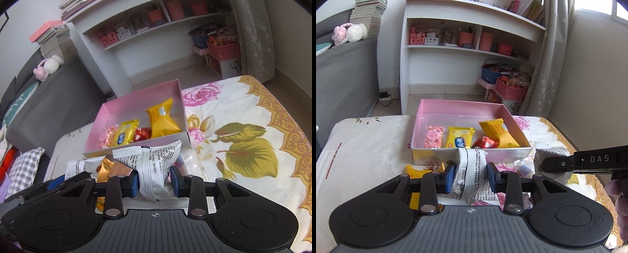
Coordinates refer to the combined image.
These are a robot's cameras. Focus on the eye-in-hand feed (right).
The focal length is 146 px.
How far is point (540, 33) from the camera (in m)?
0.707
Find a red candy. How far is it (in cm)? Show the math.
Pixel: (485, 142)
Edge pixels: (474, 142), (498, 143)
Size in pixels = sqrt((498 - 474)^2 + (143 - 142)^2) = 24 px
Actual size: about 5.0 cm
Depth = focal length * actual size / size in pixels = 146 * 5.0 / 24 = 30.4 cm
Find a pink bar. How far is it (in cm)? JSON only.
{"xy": [433, 136], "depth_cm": 30.1}
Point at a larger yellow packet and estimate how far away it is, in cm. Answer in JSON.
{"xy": [498, 133], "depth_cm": 32.5}
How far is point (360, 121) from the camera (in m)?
0.328
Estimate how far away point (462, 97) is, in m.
1.286
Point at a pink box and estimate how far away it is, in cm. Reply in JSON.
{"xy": [463, 106], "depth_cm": 42.7}
